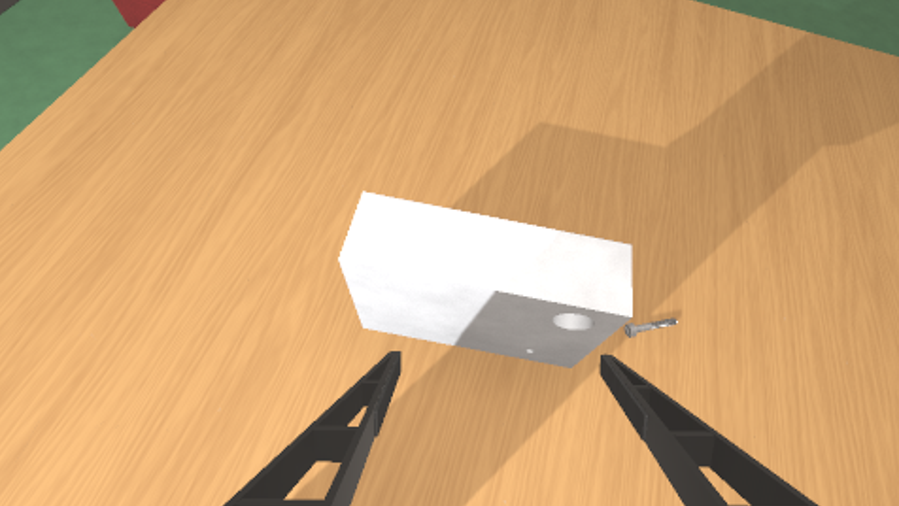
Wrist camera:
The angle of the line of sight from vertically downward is 29 deg.
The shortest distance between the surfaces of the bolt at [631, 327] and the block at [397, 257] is 35 millimeters.
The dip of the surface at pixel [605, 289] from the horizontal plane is 0 deg.
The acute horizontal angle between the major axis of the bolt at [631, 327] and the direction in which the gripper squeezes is 14 deg.
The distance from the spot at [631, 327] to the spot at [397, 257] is 175 millimeters.
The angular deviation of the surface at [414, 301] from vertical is 0 deg.
